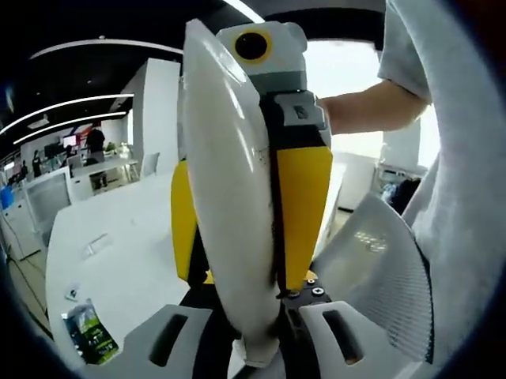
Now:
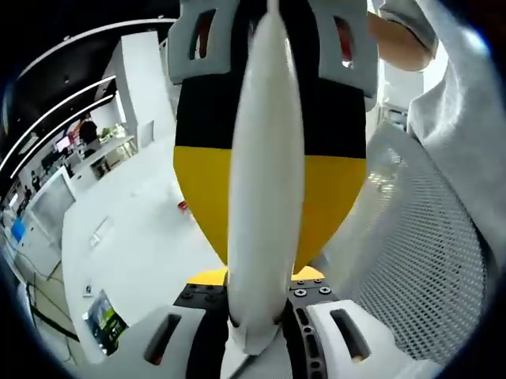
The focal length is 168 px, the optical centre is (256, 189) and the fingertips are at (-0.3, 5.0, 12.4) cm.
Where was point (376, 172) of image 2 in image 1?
[364, 232]
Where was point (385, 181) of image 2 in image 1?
[374, 240]
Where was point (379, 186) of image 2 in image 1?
[368, 244]
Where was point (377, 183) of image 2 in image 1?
[366, 241]
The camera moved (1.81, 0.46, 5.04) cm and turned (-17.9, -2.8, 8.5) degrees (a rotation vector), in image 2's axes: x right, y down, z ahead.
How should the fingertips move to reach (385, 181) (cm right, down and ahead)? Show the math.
Same point in image 1: (374, 240)
Lens distortion: too large to triangulate
Depth ≈ 19.3 cm
Right of the camera ≈ 19.0 cm
Down from the camera ≈ -1.1 cm
From the fingertips = (right, down, depth) - fingertips = (19.0, -1.1, 19.3) - (-0.3, 5.0, 12.4) = (19.3, -6.1, 6.9) cm
Would the fingertips close on that exact spot? no
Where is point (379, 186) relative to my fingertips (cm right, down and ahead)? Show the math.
Same point in image 1: (368, 244)
Lens distortion: too large to triangulate
Depth ≈ 20.5 cm
Right of the camera ≈ 18.6 cm
Down from the camera ≈ -0.4 cm
From the fingertips = (right, down, depth) - fingertips = (18.6, -0.4, 20.5) - (-0.3, 5.0, 12.4) = (18.9, -5.4, 8.1) cm
Would the fingertips close on that exact spot? no
